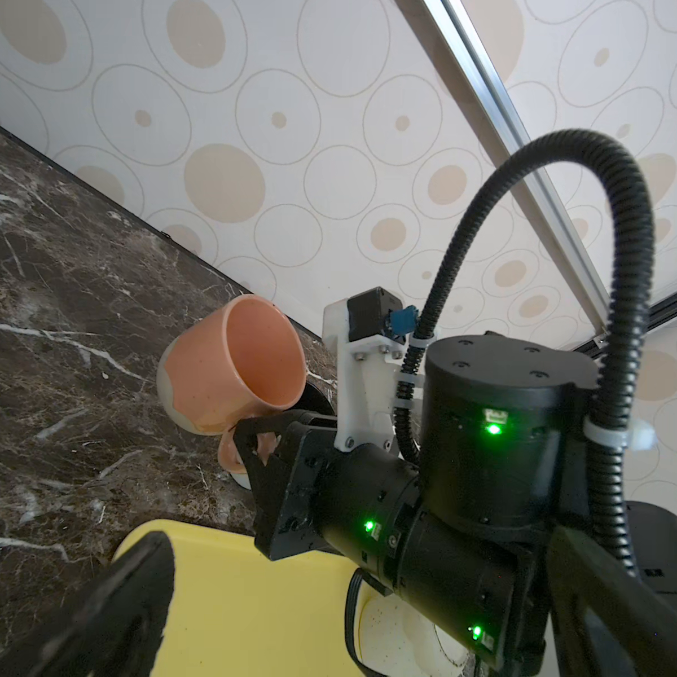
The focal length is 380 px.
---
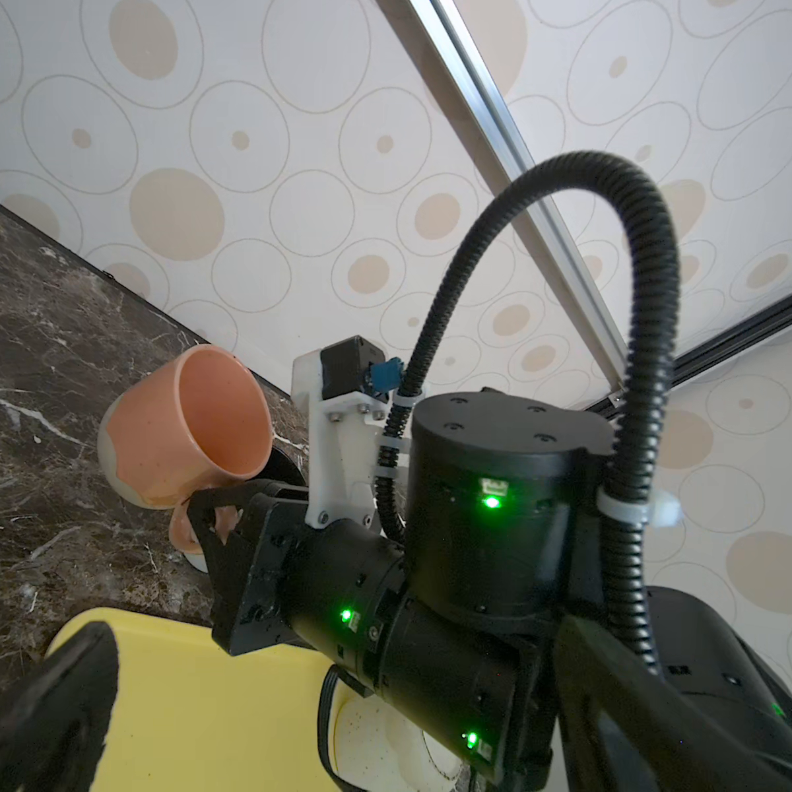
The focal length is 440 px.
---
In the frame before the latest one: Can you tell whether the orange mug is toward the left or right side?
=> Left.
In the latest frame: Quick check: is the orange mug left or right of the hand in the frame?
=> Left.
